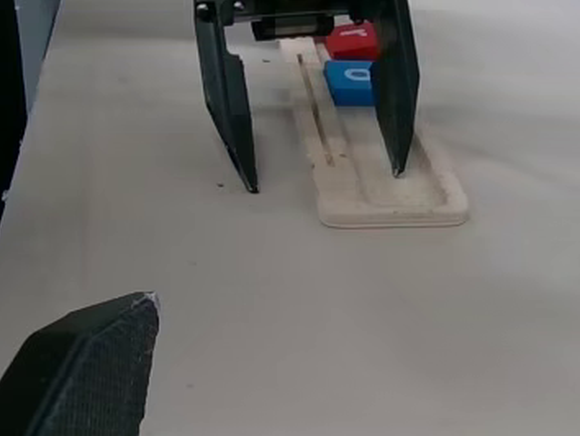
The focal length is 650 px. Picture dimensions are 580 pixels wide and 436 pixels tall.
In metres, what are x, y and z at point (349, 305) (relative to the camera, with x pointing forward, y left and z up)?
(0.208, -0.019, -0.028)

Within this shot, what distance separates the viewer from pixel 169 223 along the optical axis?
0.773 ft

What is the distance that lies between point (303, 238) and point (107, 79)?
145 millimetres

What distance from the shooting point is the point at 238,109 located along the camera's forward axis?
0.260 m

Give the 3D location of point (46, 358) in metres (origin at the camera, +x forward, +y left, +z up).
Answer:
(0.073, 0.027, -0.016)

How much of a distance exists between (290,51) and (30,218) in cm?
17.5

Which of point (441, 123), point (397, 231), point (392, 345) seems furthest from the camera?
point (441, 123)

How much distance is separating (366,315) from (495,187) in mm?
95

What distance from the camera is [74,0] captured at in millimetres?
388

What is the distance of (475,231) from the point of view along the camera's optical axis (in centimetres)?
24.0

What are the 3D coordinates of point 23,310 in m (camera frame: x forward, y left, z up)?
(0.202, 0.082, -0.029)

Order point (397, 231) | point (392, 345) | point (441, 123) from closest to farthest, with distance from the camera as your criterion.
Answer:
1. point (392, 345)
2. point (397, 231)
3. point (441, 123)

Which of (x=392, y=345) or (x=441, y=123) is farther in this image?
(x=441, y=123)

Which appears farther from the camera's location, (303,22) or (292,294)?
(303,22)

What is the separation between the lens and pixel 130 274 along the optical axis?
0.707 feet

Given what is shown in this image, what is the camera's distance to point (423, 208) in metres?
0.249

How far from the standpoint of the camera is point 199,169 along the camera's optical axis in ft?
0.857

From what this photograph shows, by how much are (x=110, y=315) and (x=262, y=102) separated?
23.2 centimetres

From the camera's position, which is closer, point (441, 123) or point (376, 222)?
point (376, 222)

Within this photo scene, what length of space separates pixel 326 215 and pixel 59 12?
22.7cm

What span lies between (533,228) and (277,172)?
10.3cm

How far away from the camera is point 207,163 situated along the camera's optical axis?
26.5cm

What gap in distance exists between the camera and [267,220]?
24.0 centimetres
